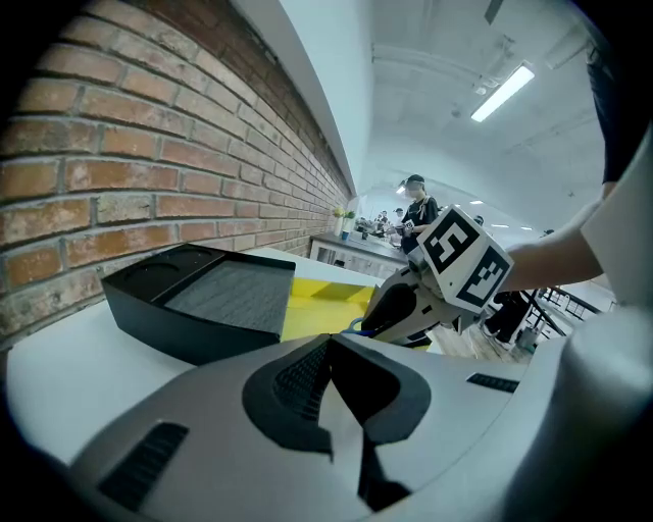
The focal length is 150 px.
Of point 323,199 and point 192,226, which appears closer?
point 192,226

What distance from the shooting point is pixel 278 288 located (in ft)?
0.748

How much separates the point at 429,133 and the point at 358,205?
2016 millimetres

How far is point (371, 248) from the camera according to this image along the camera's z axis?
1.294 m

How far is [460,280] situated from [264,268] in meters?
0.294

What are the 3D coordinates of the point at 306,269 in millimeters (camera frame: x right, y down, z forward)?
(-67, 34, 506)

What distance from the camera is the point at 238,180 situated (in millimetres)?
400

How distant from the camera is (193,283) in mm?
175

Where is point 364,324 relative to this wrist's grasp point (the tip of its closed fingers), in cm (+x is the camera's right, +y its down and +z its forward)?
(4.7, 4.2, 10.1)

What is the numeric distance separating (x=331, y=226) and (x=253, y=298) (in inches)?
70.04

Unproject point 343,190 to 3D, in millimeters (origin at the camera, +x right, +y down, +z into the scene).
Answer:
(226, -960, 2014)

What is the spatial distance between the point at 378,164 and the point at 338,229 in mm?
2056

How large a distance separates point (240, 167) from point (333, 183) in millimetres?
1215

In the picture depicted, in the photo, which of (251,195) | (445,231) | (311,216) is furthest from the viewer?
(311,216)

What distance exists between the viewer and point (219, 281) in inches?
7.94

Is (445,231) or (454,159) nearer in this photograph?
(445,231)

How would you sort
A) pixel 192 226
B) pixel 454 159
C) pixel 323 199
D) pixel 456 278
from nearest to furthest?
pixel 456 278 < pixel 192 226 < pixel 323 199 < pixel 454 159

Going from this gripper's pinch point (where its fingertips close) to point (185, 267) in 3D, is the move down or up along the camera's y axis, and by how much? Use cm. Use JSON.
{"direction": "up", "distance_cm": 4.1}

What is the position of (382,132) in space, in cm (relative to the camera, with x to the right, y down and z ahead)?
(105.1, -243.8, 235.3)

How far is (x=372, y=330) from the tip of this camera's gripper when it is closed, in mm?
114

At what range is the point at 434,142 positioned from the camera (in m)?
2.124

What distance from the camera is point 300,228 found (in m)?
0.978

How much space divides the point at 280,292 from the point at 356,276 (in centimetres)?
36.3

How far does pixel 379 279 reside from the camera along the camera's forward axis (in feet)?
1.811

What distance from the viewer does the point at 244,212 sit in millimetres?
470

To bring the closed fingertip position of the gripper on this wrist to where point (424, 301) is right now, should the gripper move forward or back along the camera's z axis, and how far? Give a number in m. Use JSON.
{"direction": "forward", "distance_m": 0.044}

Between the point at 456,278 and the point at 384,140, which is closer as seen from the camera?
the point at 456,278
